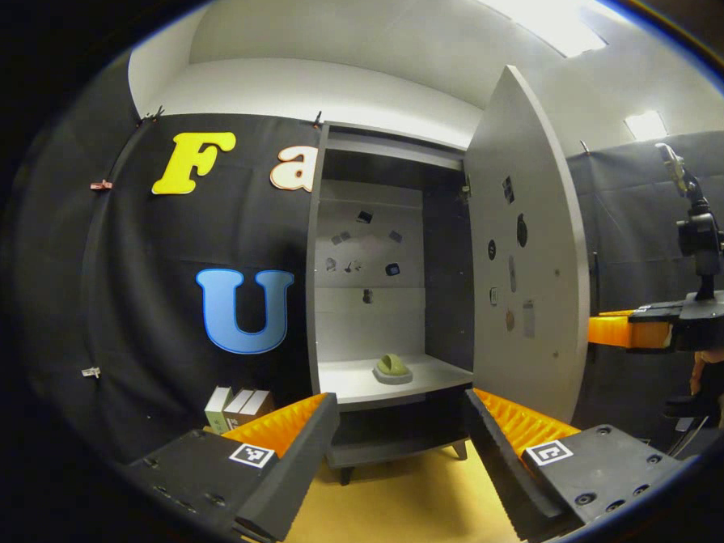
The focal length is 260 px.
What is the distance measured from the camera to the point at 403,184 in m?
0.784

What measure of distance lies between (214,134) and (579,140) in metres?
1.765

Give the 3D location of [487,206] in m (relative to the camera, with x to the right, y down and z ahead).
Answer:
(0.254, -0.153, 0.471)

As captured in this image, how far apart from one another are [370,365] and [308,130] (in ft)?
3.698

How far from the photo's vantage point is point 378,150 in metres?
0.555

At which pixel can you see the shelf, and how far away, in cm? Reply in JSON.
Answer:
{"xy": [439, 375], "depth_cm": 56.3}

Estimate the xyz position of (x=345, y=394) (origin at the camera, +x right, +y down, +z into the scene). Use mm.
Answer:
(-41, 275, 459)

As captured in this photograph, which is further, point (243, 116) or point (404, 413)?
point (243, 116)

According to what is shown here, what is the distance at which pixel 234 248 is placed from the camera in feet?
2.703

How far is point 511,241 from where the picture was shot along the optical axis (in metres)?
0.386

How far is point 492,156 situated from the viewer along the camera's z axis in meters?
0.433

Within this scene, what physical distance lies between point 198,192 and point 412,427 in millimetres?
1104

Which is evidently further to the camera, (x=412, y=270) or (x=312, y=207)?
(x=412, y=270)

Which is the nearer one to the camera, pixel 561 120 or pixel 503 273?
pixel 503 273

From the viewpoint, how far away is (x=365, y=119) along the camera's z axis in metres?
1.154

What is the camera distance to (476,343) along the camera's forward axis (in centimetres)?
50.3

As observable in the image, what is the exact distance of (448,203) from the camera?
2.212ft

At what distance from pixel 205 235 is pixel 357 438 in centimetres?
84.6
